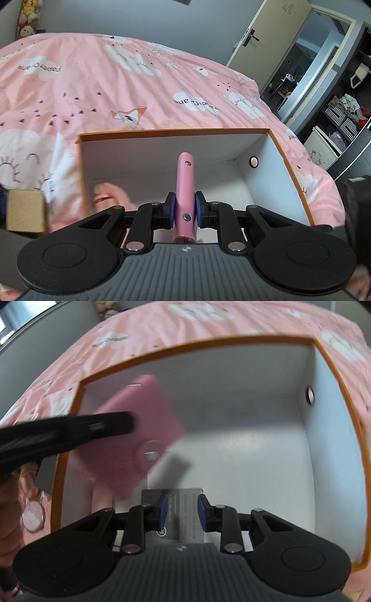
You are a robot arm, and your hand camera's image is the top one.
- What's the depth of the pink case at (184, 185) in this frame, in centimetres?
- 14.2 cm.
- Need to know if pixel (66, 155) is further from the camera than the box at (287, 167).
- No.
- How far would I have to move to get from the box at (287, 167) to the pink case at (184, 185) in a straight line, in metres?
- 0.209 m.
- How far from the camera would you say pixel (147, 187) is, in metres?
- 0.260 m.
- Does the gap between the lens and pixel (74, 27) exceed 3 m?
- No.
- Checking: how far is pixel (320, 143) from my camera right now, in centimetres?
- 154.2 cm.
